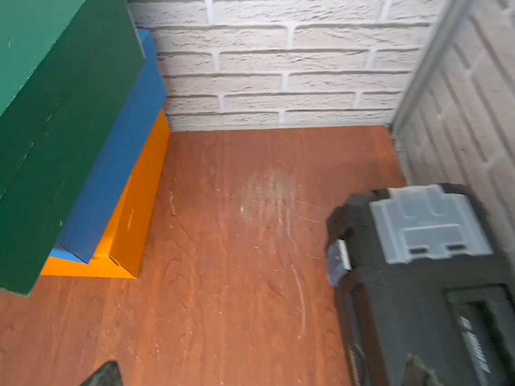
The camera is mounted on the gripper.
If the bottom orange box at (x=118, y=255) were pushed a little toward the left edge of the frame, would it get farther from the centre?
[A] no
[B] yes
[B] yes
Would it be wrong to say the part of the bottom orange box at (x=118, y=255) is in the right half of the picture?
[A] yes
[B] no
[A] yes
